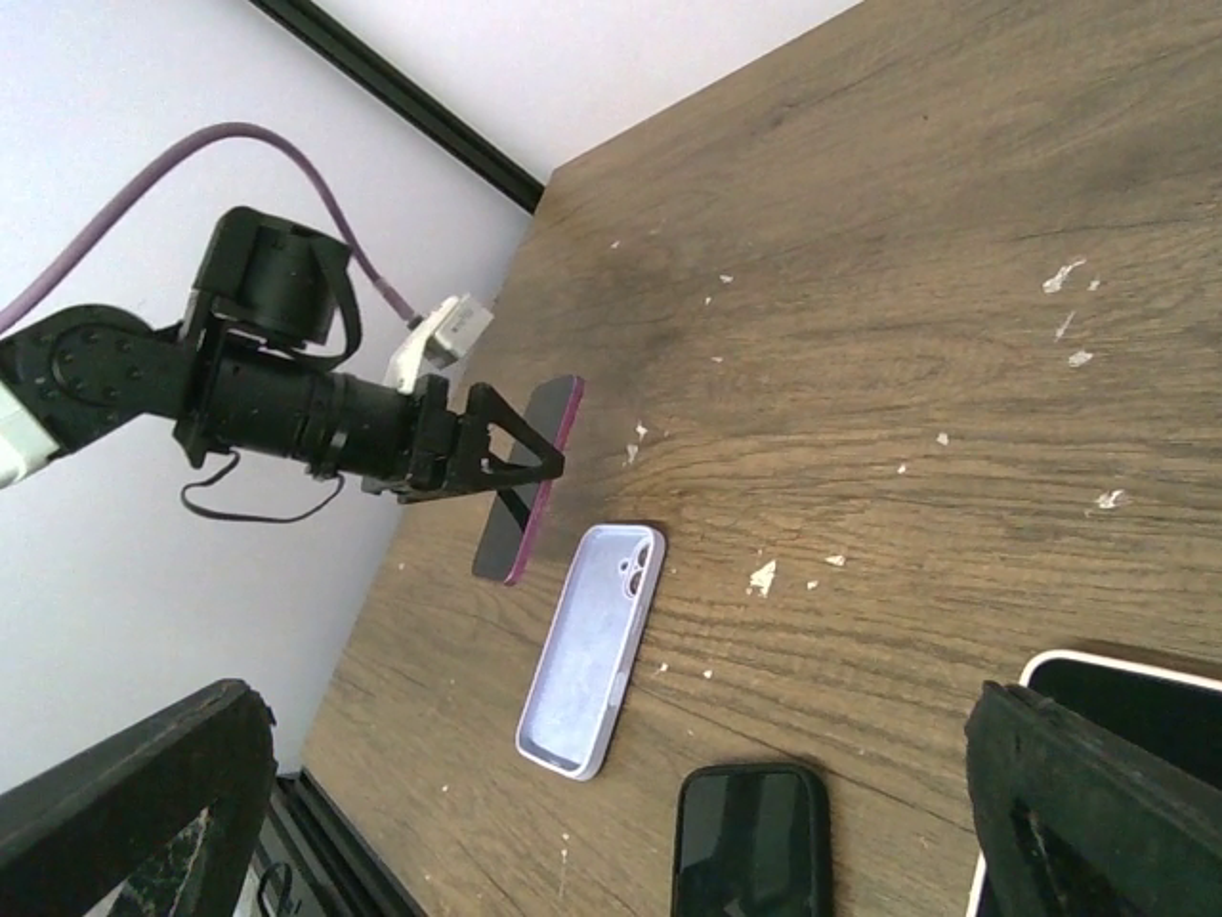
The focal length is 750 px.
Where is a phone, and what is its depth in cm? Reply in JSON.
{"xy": [753, 831], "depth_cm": 31.8}
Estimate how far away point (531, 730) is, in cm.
46.9
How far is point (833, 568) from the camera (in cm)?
35.8
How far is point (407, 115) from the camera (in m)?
0.840
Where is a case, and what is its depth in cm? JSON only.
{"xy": [575, 698], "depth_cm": 45.1}
